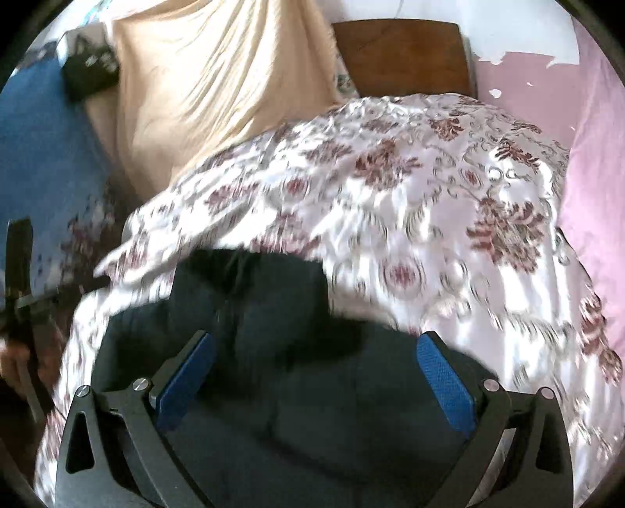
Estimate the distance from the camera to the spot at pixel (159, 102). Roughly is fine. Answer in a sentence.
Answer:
It's 30 in away.
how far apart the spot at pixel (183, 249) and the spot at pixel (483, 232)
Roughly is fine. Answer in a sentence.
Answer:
I get 21 in.
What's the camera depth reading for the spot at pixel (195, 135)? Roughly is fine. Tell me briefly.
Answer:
Around 32 in.
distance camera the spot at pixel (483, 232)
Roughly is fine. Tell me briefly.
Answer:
Around 12 in.
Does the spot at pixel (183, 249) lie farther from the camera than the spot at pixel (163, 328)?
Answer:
yes
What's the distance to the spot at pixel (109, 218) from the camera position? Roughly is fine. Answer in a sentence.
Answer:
Its depth is about 33 in.
